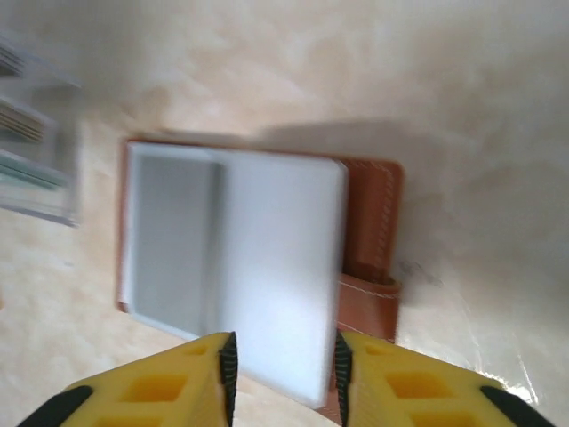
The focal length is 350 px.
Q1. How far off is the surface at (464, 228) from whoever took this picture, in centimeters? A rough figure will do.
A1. I'd estimate 12cm.

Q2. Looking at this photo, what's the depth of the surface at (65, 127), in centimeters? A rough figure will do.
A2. 23cm or so.

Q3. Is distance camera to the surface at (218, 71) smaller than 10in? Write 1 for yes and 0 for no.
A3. 1

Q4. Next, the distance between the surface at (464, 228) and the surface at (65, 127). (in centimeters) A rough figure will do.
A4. Looks like 24cm.

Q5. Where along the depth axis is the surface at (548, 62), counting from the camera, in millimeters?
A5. Approximately 108mm.

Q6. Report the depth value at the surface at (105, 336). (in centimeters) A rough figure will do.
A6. That's 23cm.

